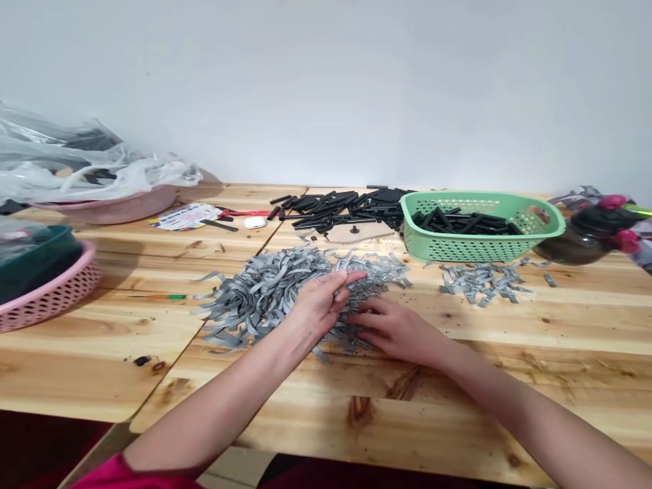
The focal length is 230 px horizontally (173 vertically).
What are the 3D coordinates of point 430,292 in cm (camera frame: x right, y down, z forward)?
(18.8, 11.4, 38.0)

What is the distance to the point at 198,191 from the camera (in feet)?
2.744

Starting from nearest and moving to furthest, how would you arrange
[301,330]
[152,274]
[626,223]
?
[301,330] → [626,223] → [152,274]

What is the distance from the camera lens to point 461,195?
0.454 metres

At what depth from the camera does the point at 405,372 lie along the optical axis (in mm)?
283

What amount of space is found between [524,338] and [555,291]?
149mm

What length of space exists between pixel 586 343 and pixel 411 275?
280 millimetres

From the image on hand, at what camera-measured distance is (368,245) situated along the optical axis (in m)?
0.505

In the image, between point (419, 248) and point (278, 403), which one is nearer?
point (278, 403)

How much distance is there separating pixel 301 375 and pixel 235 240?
1.318ft

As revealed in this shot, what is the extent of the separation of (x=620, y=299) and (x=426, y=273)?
1.115 feet

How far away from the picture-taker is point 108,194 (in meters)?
0.561

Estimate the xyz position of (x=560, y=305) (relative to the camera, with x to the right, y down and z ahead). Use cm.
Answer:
(40.0, 13.8, 32.6)

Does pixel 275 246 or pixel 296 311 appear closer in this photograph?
pixel 296 311

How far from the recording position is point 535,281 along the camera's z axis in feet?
1.213

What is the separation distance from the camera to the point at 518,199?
419 millimetres

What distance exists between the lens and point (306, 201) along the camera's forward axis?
2.276 ft

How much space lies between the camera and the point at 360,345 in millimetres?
319

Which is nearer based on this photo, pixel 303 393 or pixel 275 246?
pixel 303 393

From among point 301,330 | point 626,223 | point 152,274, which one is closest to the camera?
point 301,330

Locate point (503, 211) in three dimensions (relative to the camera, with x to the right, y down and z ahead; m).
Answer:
(0.404, -0.101, 0.459)

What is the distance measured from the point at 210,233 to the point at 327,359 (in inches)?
18.73

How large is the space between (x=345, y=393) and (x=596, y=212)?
0.546 meters
